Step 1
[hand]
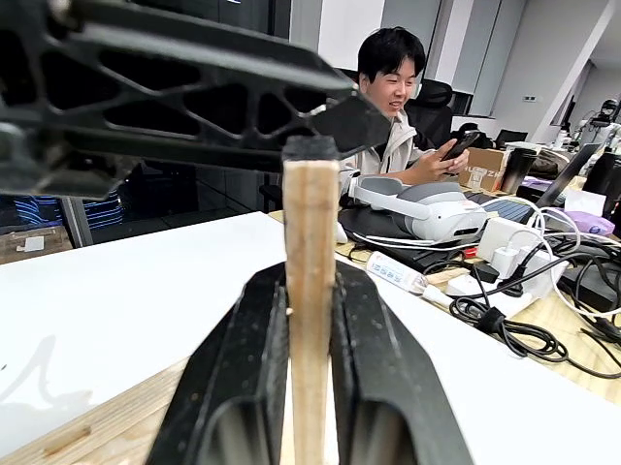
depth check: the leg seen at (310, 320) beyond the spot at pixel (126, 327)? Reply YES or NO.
NO
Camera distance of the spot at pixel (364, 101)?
Its depth is about 7.3cm.
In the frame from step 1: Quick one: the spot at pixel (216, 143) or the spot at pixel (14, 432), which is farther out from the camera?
The spot at pixel (14, 432) sits farther back.
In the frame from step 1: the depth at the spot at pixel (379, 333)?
Approximately 6.4cm.
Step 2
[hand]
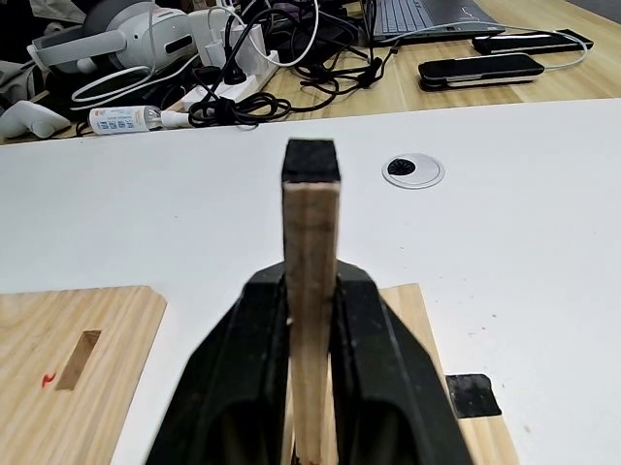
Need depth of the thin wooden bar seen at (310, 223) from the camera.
Around 6.6cm.
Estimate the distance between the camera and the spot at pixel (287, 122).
It's 39.5cm away.
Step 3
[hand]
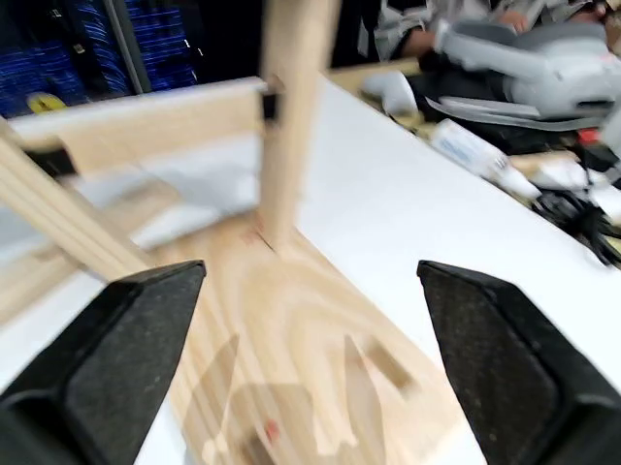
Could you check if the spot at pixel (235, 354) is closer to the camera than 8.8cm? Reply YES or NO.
NO
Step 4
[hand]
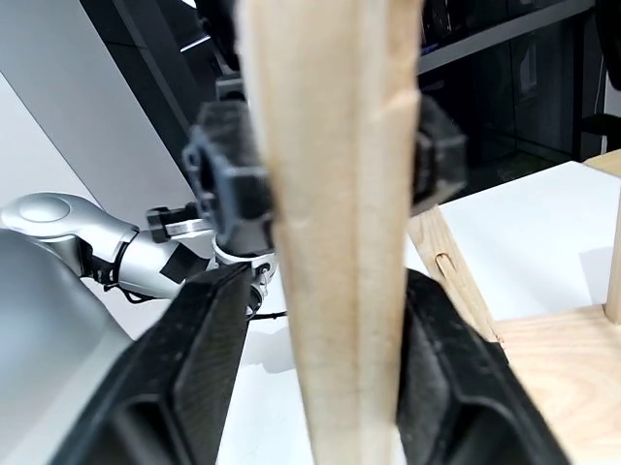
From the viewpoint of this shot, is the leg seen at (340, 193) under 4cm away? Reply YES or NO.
NO
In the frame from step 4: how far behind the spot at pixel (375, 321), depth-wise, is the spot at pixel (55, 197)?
Depth difference is 23.5cm.
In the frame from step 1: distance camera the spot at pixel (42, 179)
About 6.6cm from the camera.
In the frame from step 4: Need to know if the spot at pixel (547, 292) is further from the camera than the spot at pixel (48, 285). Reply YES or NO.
YES
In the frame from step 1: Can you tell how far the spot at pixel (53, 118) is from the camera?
About 5.9cm.
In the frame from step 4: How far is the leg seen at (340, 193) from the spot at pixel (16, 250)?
Around 32.4cm, point to point.
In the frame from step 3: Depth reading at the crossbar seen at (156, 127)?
Somewhere near 15.2cm.
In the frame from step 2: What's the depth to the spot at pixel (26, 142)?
Depth: 45.0cm.
